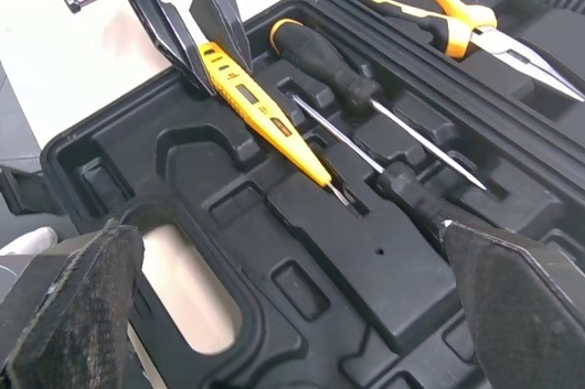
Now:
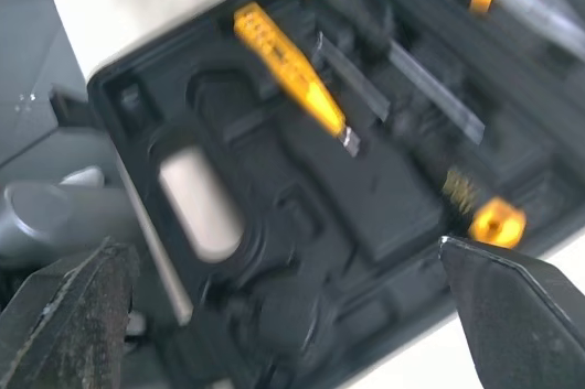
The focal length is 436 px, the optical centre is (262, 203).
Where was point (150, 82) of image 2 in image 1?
[111, 147]
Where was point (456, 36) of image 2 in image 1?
[440, 82]
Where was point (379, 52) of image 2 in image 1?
[362, 102]
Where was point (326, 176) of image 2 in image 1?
[324, 244]
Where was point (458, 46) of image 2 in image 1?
[444, 92]
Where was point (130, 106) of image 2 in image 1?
[91, 177]
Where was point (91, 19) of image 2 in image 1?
[38, 81]
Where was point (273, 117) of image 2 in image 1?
[255, 179]
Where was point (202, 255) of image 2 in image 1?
[193, 352]
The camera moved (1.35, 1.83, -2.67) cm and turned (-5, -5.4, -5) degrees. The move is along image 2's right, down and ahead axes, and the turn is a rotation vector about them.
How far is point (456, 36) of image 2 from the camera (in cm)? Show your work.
Match in image 1: (440, 82)
Lens distortion: small
Without the rotation = (440, 82) rotated by (5, 5.4, 5) degrees = (508, 52)
Parallax in x = 508 − 456 = 52 px
Pixels from centre = 508 − 262 = 246 px
Depth = (focal length × move right − pixels from centre × move ahead) ÷ parallax = (436 × 1.35 − 246 × (-2.67)) ÷ 52 = (588.6 − (-656.82)) ÷ 52 = 1245.42 ÷ 52 = 24.0 cm
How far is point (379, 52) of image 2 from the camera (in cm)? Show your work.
Match in image 1: (362, 102)
Lens distortion: small
Without the rotation = (362, 102) rotated by (5, 5.4, 5) degrees = (420, 69)
Parallax in x = 420 − 379 = 41 px
Pixels from centre = 420 − 262 = 158 px
Depth = (focal length × move right − pixels from centre × move ahead) ÷ parallax = (436 × 1.35 − 158 × (-2.67)) ÷ 41 = (588.6 − (-421.86)) ÷ 41 = 1010.46 ÷ 41 = 24.6 cm
